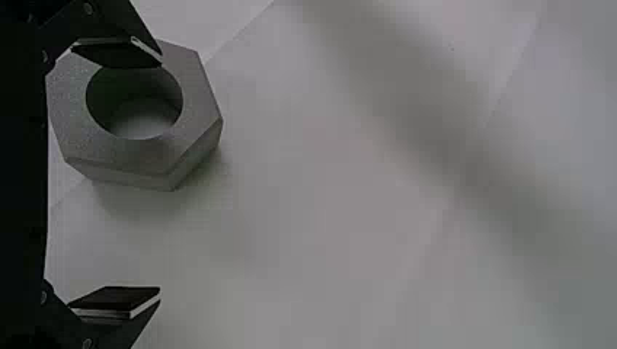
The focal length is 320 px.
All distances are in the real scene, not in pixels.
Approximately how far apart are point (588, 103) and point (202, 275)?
0.535 m

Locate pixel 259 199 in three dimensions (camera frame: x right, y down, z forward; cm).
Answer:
(-3.9, 1.7, 24.3)

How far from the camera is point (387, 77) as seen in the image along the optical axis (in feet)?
1.047

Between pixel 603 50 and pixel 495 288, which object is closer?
pixel 495 288

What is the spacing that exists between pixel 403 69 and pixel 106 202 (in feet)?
0.967

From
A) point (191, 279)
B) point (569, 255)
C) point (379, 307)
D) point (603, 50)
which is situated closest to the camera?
point (191, 279)

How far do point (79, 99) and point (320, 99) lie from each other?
0.591ft

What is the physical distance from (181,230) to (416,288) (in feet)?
0.649

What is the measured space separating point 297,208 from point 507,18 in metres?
0.400

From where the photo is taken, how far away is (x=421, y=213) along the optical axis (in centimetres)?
29.1

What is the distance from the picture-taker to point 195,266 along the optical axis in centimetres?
21.5

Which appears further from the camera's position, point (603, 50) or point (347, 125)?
point (603, 50)

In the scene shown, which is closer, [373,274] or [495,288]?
[373,274]

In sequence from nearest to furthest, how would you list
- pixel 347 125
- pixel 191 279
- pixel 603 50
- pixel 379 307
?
1. pixel 191 279
2. pixel 379 307
3. pixel 347 125
4. pixel 603 50

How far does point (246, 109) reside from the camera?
258mm

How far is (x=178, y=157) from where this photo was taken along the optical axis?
0.180 metres

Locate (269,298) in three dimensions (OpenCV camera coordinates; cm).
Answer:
(-2.9, 8.7, 22.5)

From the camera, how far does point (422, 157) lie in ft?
1.012

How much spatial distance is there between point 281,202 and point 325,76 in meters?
0.128

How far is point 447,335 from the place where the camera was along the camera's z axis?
269mm

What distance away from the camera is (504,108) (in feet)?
1.210

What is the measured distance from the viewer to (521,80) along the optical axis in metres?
0.393

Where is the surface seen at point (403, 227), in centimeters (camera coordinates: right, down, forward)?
(8.4, 4.5, 28.1)
